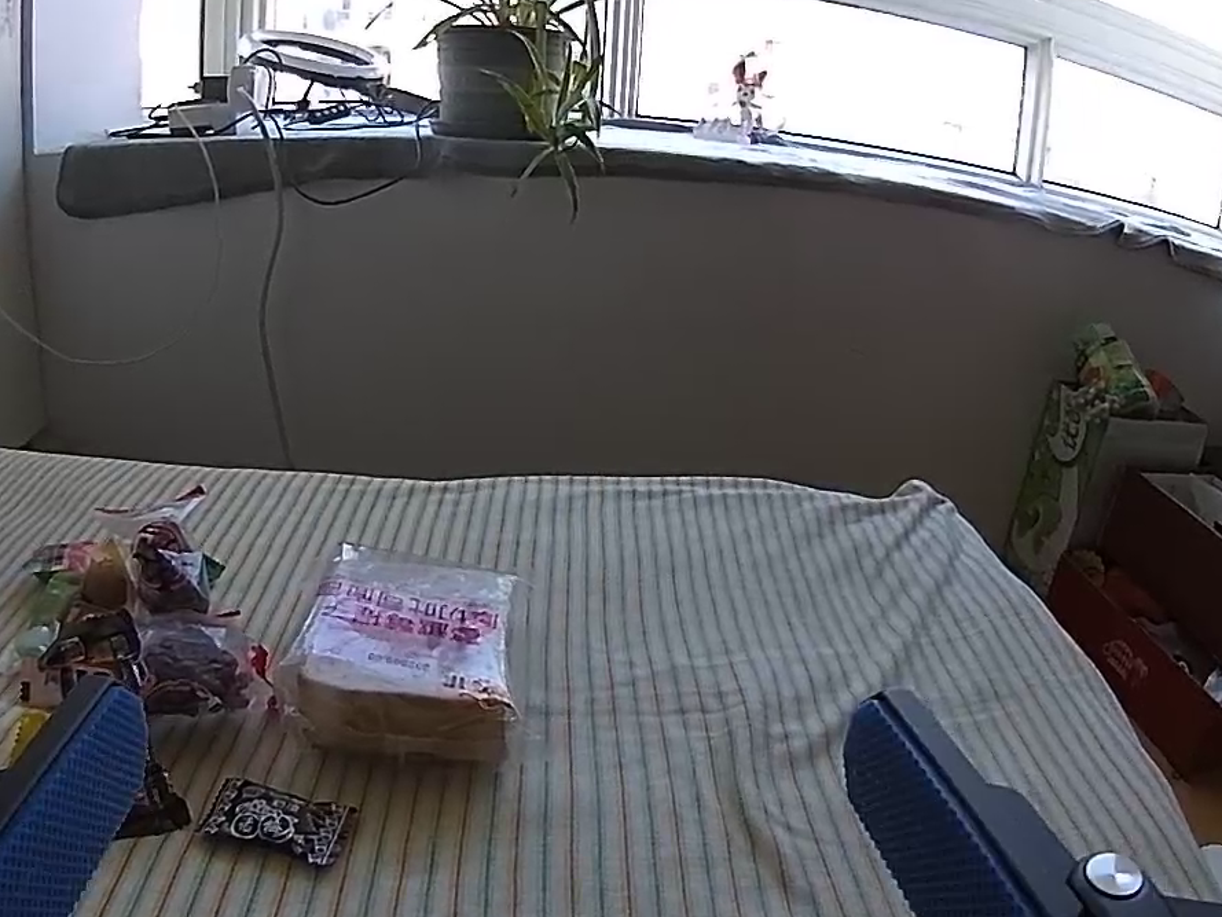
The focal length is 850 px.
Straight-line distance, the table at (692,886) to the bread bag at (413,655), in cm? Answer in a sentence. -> Taking depth into account, the table at (692,886) and the bread bag at (413,655) are 12.7 centimetres apart.
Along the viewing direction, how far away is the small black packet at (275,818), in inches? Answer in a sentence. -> From where the picture was taken, the small black packet at (275,818) is about 10.1 inches away.
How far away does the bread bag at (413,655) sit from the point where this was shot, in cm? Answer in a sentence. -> From where the picture was taken, the bread bag at (413,655) is about 29.6 centimetres away.
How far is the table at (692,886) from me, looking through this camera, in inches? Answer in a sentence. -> From the lens, the table at (692,886) is about 9.6 inches away.
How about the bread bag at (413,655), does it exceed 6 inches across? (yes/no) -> no
